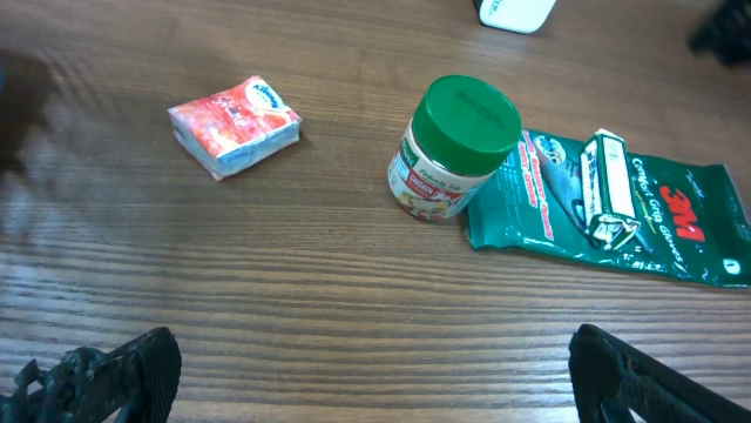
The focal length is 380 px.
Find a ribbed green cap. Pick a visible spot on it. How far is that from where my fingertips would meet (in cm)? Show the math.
Where the fingertips would meet: pixel (372, 347), depth ~ 9.5 cm
Ribbed green cap: pixel (467, 121), depth ~ 23.0 cm
Ahead = object depth - fingertip depth = 23.0 - 9.5 = 13.5 cm
Right of the fingertips ~ 5.6 cm
Down from the fingertips ~ -8.9 cm
Straight-line distance = sqrt(ahead**2 + right**2 + down**2) = sqrt(13.5**2 + 5.6**2 + (-8.9)**2) = 17.1 cm
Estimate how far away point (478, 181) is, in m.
0.245
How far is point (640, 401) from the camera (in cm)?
6.9
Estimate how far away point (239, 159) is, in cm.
25.3
